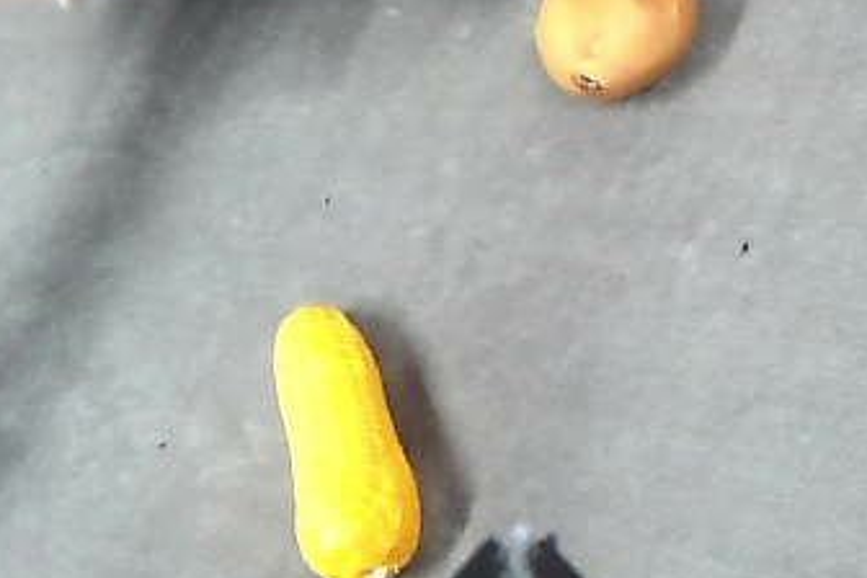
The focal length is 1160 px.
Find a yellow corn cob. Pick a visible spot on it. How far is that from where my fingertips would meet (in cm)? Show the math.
Where the fingertips would meet: pixel (525, 563), depth ≈ 13.4 cm
Yellow corn cob: pixel (354, 478), depth ≈ 42.2 cm
Forward = object depth - fingertip depth = 42.2 - 13.4 = 28.8 cm
Right of the fingertips ≈ -6.2 cm
Down from the fingertips ≈ 2.5 cm
Straight-line distance = √(forward² + right² + down²) = √(28.8² + (-6.2)² + 2.5²) = 29.6 cm
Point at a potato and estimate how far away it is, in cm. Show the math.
Pixel: (617, 21)
Opposite edges: (543, 1), (697, 1)
Apparent size = 697 - 543 = 154 px
Physical size ≈ 6.2 cm
Distance from the camera = focal length × physical size / apparent size = 1160 × 6.2 / 154 = 46.7 cm
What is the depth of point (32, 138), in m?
0.691
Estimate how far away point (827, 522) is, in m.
0.379
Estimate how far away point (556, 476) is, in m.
0.431
